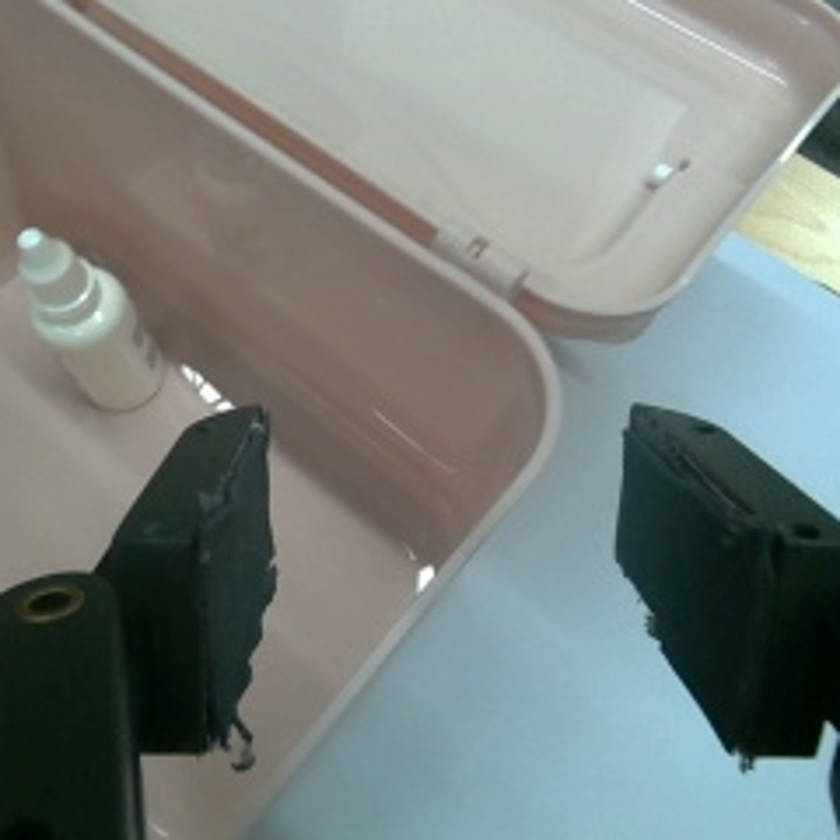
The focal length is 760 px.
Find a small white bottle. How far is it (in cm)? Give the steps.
Pixel: (85, 316)
Opposite edges: (50, 342), (120, 289)
Size in the image = √((120 − 50)² + (342 − 289)²) = 88 px
Actual size ≈ 2.7 cm
Depth = focal length × actual size / size in the image = 760 × 2.7 / 88 = 23.3 cm
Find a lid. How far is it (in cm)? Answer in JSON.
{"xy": [565, 131], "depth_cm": 22.2}
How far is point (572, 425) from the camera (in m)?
0.28
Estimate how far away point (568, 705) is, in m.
0.24
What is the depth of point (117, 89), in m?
0.20
